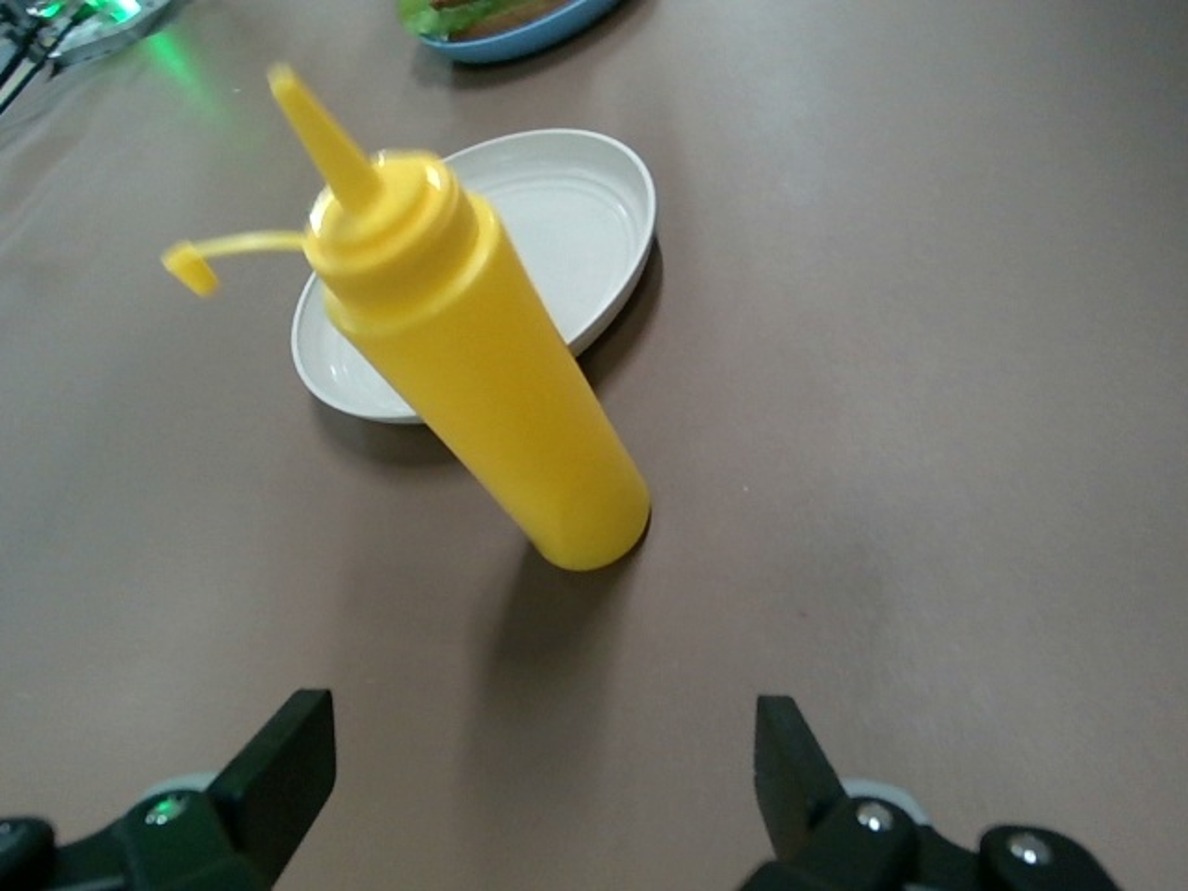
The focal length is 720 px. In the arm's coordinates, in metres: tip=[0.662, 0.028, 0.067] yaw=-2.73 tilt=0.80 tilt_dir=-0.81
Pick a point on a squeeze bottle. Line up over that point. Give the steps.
Squeeze bottle: pixel (431, 292)
Going straight down, the gripper lands at: (640, 769)
Gap right in the picture ≈ -0.004 m
Gap up in the picture ≈ 0.074 m
Picture right, in the arm's axes = (cos(yaw), sin(yaw)) = (cos(-2.73), sin(-2.73)) = (-0.916, -0.400)
Picture up, in the arm's axes = (-sin(yaw), cos(yaw)) = (0.400, -0.916)
Move = gap right × picture right + gap up × picture up = -0.004 × (-0.916, -0.400) + 0.074 × (0.400, -0.916) = (0.033, -0.066) m
Goal = tip + move = (0.662, 0.028) + (0.033, -0.066) = (0.695, -0.038) m
Length of the move = √(0.033² + (-0.066)²) = 0.074 m
Lined up to begin with (within 0.02 m)? 0.074 ≥ 0.02, so no
